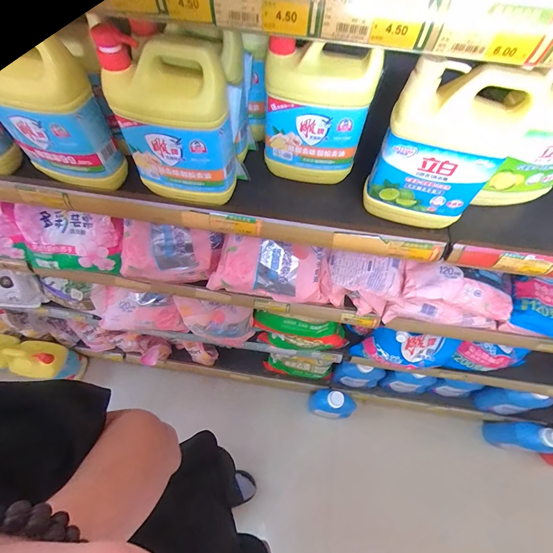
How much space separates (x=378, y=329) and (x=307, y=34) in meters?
0.787

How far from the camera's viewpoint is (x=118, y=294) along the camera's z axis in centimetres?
102.2

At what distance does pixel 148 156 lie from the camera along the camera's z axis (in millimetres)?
439

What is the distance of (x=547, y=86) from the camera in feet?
1.219

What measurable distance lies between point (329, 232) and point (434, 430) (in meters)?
1.232

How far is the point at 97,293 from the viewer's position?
1.017 meters

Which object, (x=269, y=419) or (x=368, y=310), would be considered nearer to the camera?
(x=368, y=310)

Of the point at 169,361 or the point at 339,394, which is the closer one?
the point at 339,394

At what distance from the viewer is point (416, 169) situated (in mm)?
414

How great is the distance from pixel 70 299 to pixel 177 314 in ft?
1.110

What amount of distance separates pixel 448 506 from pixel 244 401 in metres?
0.955

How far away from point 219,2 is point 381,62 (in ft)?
0.692

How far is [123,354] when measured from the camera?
1.392 m

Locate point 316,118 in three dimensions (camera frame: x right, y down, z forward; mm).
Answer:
(55, -219, 436)

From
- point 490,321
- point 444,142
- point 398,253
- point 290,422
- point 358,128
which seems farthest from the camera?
point 290,422

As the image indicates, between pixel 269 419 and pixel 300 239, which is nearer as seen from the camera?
pixel 300 239

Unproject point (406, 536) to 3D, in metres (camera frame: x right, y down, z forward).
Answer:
(0.543, 1.082, 1.308)

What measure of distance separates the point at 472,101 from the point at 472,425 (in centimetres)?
139.8

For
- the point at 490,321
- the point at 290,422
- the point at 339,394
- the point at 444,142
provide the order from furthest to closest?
the point at 290,422
the point at 339,394
the point at 490,321
the point at 444,142

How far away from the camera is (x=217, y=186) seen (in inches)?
18.53

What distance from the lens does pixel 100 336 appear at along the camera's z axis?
4.032 ft

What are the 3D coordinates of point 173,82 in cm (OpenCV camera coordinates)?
(-11.7, -22.2, 35.9)

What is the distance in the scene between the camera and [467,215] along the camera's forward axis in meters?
0.631
